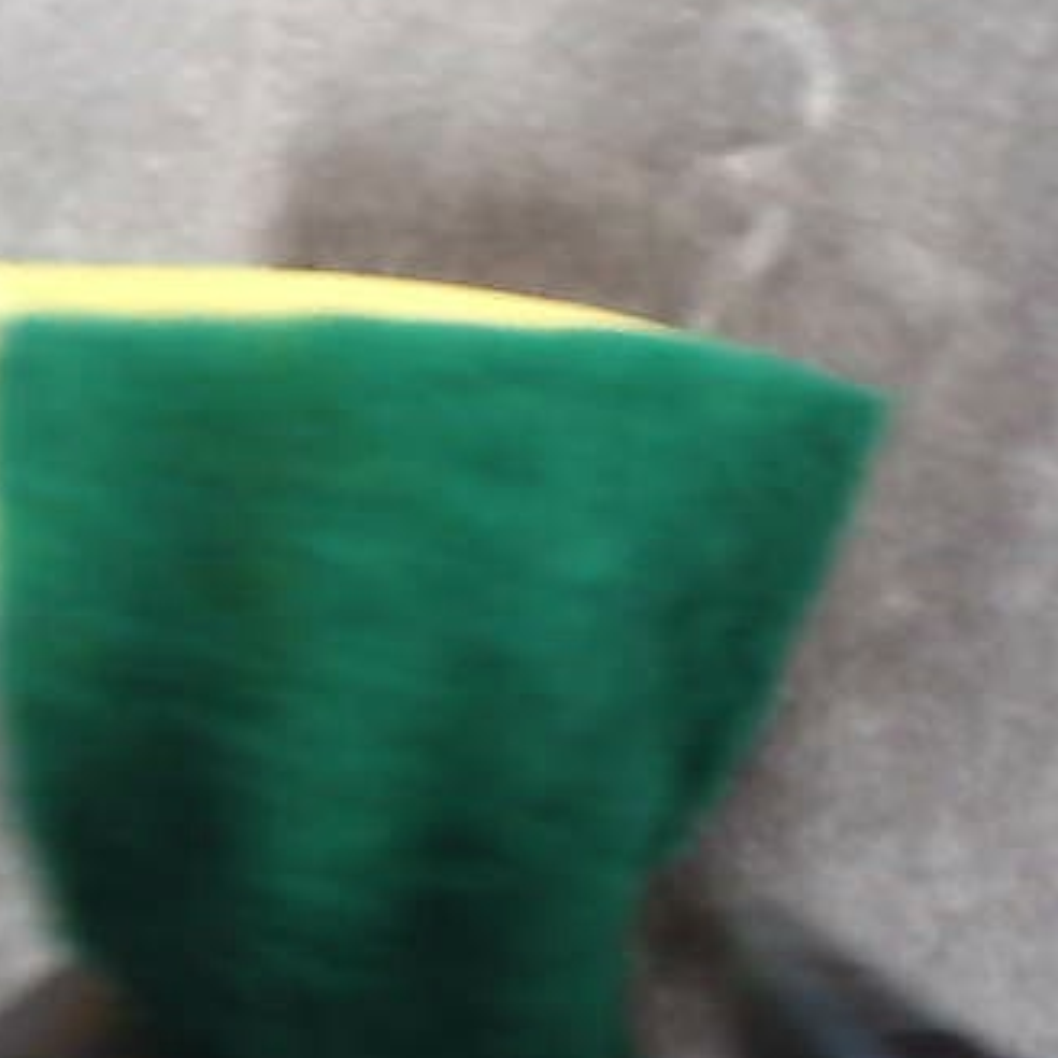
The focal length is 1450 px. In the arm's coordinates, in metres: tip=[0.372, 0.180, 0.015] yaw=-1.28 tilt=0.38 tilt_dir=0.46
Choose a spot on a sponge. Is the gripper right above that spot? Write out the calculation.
Sponge: pixel (395, 591)
Spot straight below the gripper: (466, 918)
Error right in the picture ≈ -0.006 m
Error up in the picture ≈ 0.030 m
Picture right, in the arm's axes = (cos(yaw), sin(yaw)) = (cos(-1.28), sin(-1.28)) = (0.287, -0.958)
Picture up, in the arm's axes = (-sin(yaw), cos(yaw)) = (0.958, 0.287)
Move = error right × picture right + error up × picture up = -0.006 × (0.287, -0.958) + 0.030 × (0.958, 0.287) = (0.027, 0.014) m
New position = tip + move = (0.372, 0.180) + (0.027, 0.014) = (0.399, 0.194) m
Length of the move = √(0.027² + 0.014²) = 0.030 m
Lined up (within 0.02 m)? 0.030 ≥ 0.02, so no
